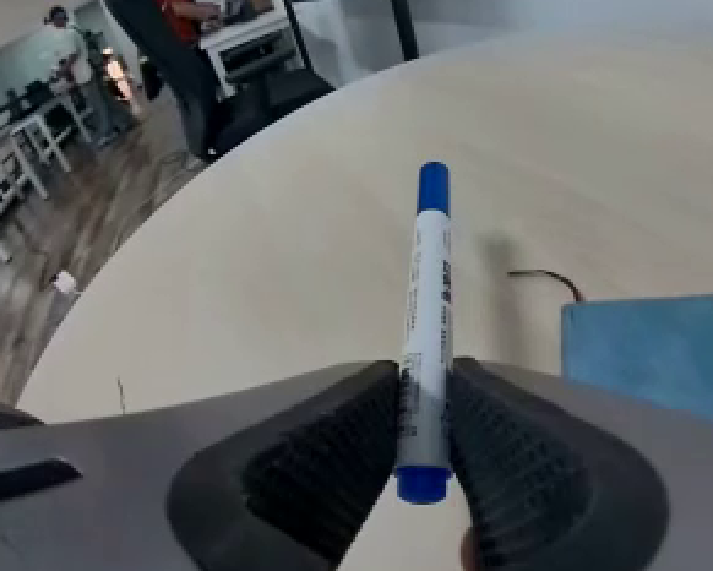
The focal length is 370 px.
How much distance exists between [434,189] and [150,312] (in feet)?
0.75

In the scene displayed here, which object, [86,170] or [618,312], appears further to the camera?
[86,170]

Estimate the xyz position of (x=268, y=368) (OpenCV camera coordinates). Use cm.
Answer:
(-4.6, 4.4, 20.3)

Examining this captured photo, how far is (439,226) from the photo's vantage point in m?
0.14

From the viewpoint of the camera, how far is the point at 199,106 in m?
1.19

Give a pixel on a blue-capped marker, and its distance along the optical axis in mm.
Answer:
(427, 285), 132 mm

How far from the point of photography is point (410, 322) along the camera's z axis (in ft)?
0.42

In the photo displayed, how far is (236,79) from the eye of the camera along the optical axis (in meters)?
1.06

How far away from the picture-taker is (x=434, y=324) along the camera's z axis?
0.13 metres

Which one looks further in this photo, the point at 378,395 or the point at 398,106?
the point at 398,106

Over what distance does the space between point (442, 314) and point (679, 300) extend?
110mm

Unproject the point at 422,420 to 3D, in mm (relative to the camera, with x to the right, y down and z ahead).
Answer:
(19, 42, 116)

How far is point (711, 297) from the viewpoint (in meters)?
0.12

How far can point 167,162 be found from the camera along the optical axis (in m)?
2.91

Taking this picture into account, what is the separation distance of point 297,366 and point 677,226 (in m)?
0.22

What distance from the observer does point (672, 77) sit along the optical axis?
25.4 centimetres

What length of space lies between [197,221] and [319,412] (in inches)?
11.80
